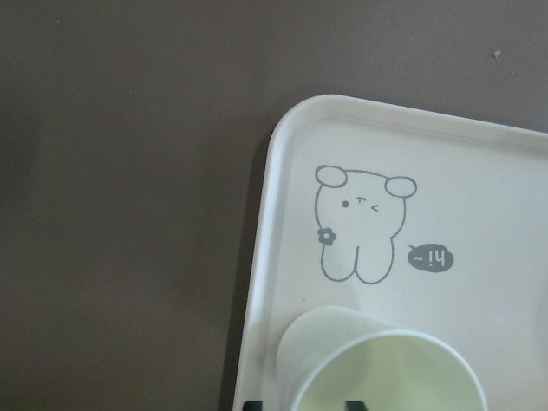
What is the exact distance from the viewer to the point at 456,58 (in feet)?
0.782

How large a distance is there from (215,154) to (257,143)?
0.92 inches

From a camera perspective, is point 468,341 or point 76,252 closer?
point 76,252

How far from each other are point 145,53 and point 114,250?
103mm

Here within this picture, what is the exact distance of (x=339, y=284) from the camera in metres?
0.225

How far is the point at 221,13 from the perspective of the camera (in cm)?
21.7

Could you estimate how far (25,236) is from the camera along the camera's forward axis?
7.89 inches

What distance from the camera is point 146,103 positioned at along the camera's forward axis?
0.692ft

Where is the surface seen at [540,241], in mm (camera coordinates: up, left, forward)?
(-22, -162, 244)

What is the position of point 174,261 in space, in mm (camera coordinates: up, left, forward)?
(-29, 52, 212)

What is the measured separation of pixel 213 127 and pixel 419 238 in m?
0.132

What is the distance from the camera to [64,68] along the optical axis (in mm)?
205

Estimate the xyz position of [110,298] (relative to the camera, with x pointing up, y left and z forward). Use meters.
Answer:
(-0.048, 0.084, 0.207)

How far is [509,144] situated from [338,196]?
0.362ft

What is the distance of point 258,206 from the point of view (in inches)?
8.62

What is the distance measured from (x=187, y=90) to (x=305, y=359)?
0.490ft

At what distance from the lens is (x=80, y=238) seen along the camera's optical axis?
205mm

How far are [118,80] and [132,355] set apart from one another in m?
0.142

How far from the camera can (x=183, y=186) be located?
21.3 cm

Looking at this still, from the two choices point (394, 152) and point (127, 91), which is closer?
point (127, 91)

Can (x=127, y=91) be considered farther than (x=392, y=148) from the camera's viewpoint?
No
